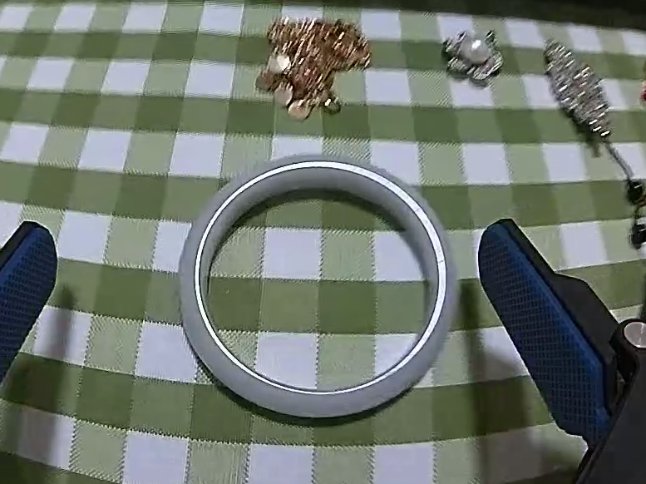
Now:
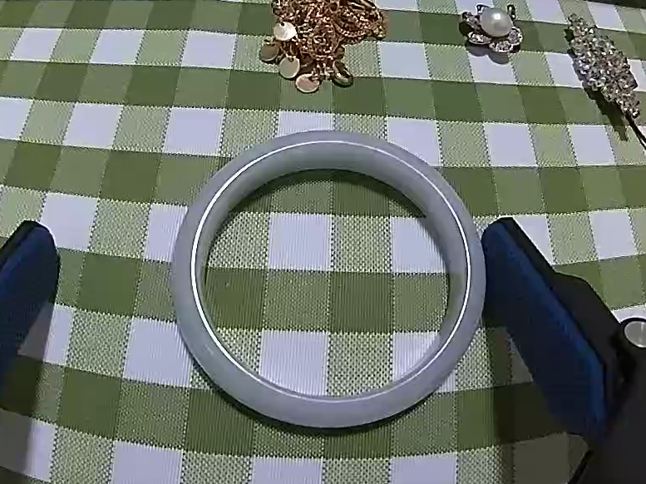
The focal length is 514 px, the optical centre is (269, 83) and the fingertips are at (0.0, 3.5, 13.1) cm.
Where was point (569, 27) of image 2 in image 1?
[546, 51]
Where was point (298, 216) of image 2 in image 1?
[290, 231]
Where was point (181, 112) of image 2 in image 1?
[185, 138]
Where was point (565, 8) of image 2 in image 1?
[544, 32]
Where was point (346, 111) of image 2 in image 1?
[334, 136]
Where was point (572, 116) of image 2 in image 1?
[546, 135]
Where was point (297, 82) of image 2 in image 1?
[290, 109]
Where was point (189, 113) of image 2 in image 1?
[192, 138]
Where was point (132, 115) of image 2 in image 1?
[141, 140]
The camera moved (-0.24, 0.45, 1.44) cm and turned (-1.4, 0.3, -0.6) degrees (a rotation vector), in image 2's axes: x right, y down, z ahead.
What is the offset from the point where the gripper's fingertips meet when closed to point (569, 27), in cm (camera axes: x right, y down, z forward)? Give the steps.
Match in image 1: (546, 51)
Lens distortion: too large to triangulate
Depth ≈ 16.0 cm
Right of the camera ≈ 10.7 cm
Down from the camera ≈ -2.0 cm
Offset = (right, down, depth) - fingertips = (10.7, -2.0, 16.0) - (0.0, 3.5, 13.1) = (10.7, -5.5, 2.9) cm
Between the fingers? no
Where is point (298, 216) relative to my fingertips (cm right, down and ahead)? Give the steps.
Match in image 1: (290, 231)
Lens distortion: small
Corrected for the turn = (290, 231) rotated by (1.4, -0.3, 0.6) degrees = (286, 218)
Parallax in x = 286 - 298 = -12 px
Pixels from centre = 286 - 269 = 17 px
Depth = (focal length · move right - pixels from centre · move ahead) / parallax = (514 · (-0.24) - 17 · 1.44) / (-12) = (-123.36 - 24.48) / (-12) = -147.84 / (-12) = 12.3 cm
Right of the camera = (x - centre x) · depth / focal length = (298 - 269) · 12.3 / 514 = 0.7 cm
Down from the camera = (y - centre y) · depth / focal length = (216 - 83) · 12.3 / 514 = 3.2 cm
Offset = (right, down, depth) - fingertips = (0.7, 3.2, 12.3) - (0.0, 3.5, 13.1) = (0.7, -0.3, -0.8) cm
Between the fingers? yes
